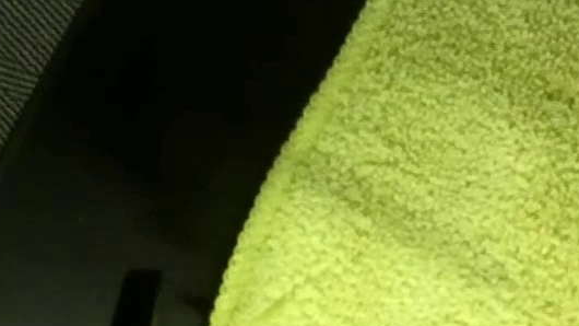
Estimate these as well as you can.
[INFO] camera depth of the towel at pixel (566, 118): 19 centimetres.
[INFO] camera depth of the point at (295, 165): 18 centimetres.
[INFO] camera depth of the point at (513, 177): 19 centimetres.
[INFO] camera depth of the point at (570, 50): 19 centimetres.
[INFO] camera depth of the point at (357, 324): 19 centimetres.
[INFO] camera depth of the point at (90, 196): 17 centimetres.
